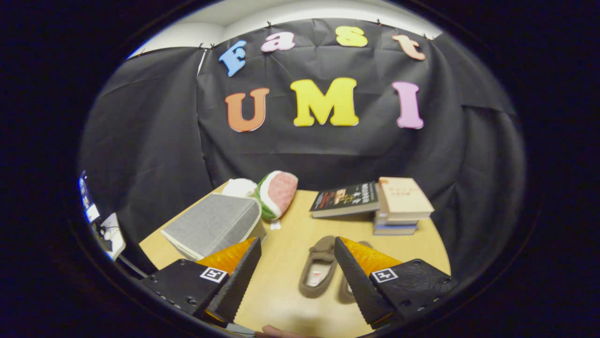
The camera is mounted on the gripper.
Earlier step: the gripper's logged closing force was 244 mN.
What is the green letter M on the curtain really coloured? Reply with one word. Yellow
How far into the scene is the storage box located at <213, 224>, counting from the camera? 30.0 cm.
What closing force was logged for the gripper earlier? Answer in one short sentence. The logged closing force was 244 mN.
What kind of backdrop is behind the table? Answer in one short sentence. A black curtain hangs behind the table.
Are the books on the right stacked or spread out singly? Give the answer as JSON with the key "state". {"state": "stacked"}
